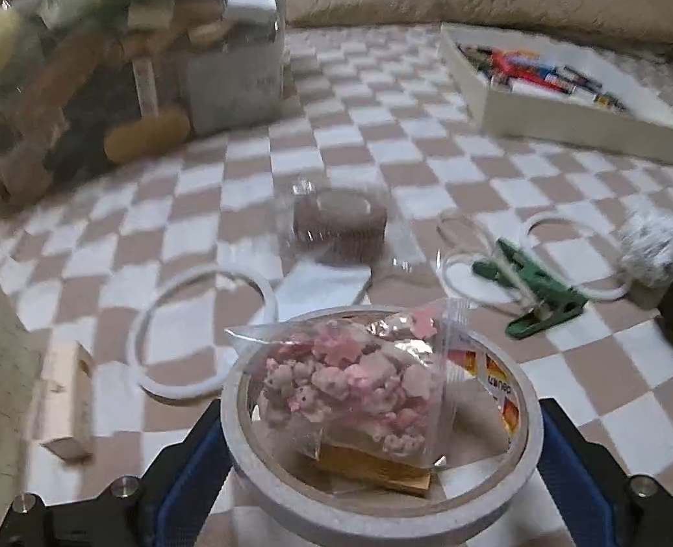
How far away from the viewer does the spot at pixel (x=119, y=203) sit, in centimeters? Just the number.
29.0
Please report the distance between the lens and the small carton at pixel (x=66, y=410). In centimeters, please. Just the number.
13.8
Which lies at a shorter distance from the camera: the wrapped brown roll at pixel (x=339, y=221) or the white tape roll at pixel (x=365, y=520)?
white tape roll
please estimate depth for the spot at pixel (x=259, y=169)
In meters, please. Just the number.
0.300
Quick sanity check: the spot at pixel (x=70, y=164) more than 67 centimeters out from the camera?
No
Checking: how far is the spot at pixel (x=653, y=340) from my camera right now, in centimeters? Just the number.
16.7
